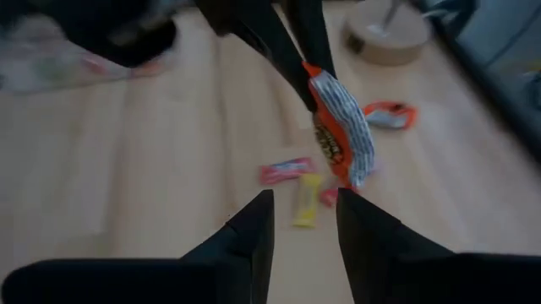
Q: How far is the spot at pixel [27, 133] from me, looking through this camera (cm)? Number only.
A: 34.3
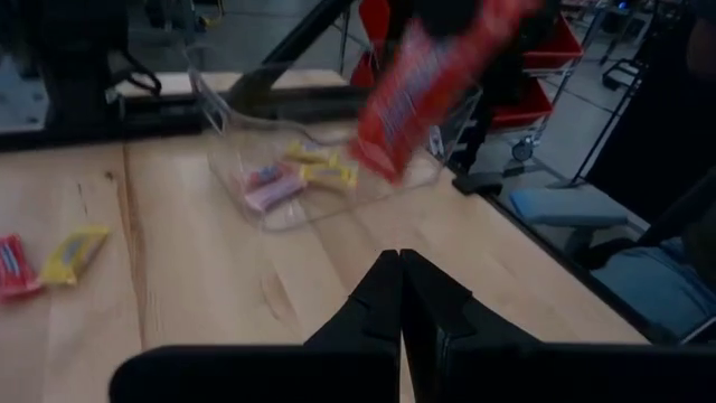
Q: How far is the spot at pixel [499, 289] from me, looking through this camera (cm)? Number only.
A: 29.8
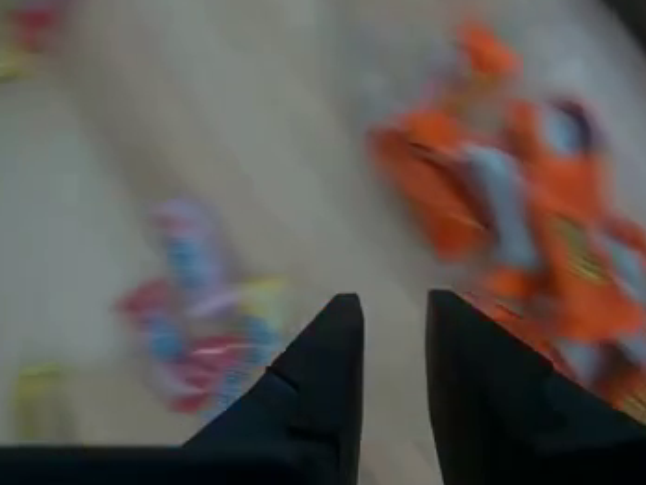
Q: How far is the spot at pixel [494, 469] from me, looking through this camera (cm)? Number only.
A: 6.8
